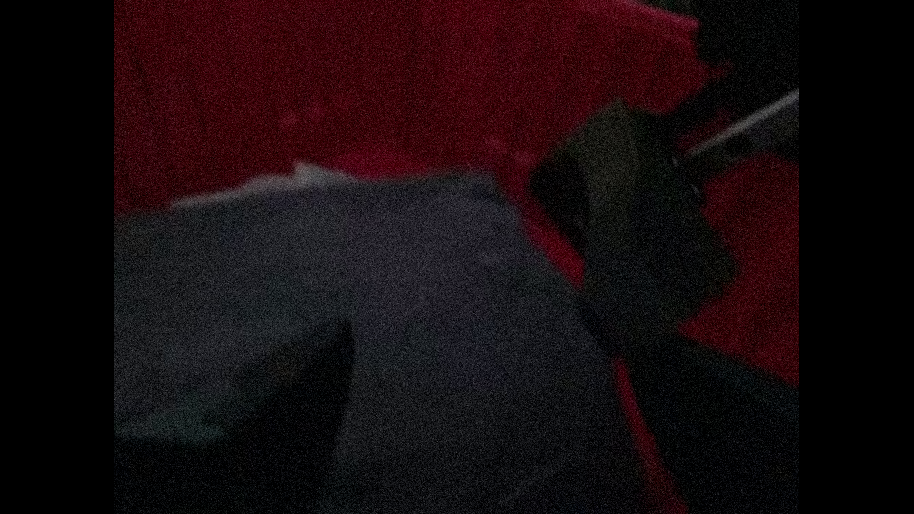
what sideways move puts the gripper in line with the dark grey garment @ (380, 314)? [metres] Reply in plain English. Relative to the jaws, the side-to-side position of the dark grey garment @ (380, 314) is 0.047 m left.
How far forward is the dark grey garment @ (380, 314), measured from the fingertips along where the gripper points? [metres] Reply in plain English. The remaining forward travel before the fingers are even with the dark grey garment @ (380, 314) is 0.113 m.
